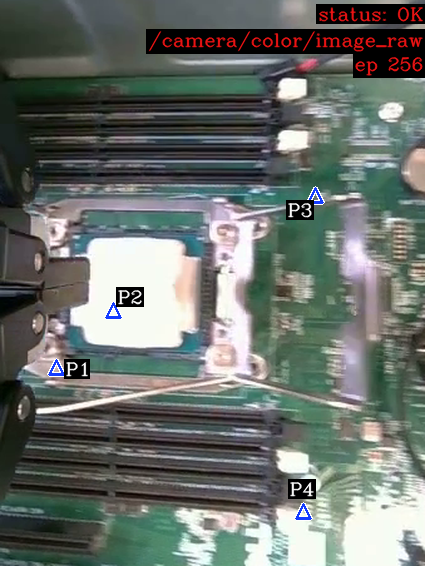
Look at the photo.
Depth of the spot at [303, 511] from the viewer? 19.5 centimeters
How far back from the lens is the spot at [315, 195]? 19.7 centimeters
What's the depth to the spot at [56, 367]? 20.3 centimeters
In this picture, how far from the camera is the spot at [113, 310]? 19.6 centimeters
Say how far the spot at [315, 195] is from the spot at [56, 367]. 12.6 centimeters
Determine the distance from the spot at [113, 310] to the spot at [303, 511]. 10.7 centimeters
